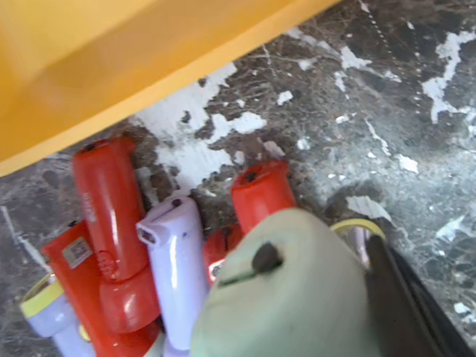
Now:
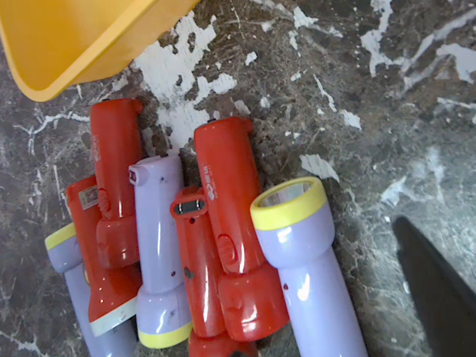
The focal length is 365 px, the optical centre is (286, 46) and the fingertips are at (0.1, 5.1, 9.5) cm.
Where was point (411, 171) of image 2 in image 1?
[469, 211]
